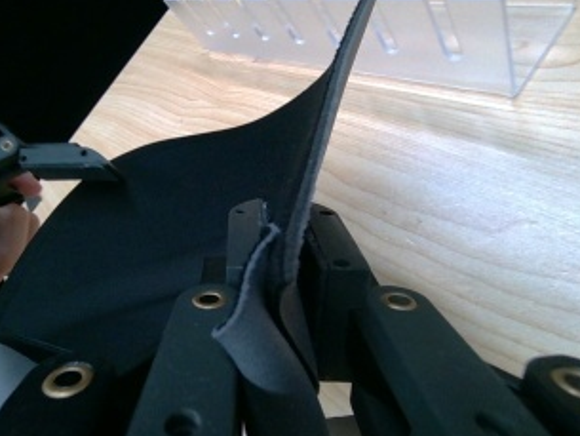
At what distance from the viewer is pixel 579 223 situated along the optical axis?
7.53 inches

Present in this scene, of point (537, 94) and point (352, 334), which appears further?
point (537, 94)

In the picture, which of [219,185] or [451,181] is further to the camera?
[451,181]

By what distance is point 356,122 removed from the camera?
0.277 metres

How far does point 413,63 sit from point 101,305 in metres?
0.213

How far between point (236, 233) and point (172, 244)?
0.089 metres

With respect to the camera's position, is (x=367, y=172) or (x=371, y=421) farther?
(x=367, y=172)

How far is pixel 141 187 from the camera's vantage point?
0.189 meters

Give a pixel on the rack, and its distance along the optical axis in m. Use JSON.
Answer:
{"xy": [377, 37], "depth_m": 0.245}

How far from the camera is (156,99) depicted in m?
0.426

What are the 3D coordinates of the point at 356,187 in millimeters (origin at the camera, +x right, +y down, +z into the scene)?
(39, -18, 254)

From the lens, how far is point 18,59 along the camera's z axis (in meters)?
0.647

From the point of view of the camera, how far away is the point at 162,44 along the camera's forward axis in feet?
1.561

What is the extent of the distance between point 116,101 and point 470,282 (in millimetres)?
433

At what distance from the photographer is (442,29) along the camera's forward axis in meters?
0.213

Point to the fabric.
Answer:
(291, 212)

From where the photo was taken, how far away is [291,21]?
28.2cm

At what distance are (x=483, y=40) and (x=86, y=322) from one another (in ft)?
0.713

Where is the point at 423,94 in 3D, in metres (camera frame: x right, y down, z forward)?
(0.080, -0.075, 0.261)
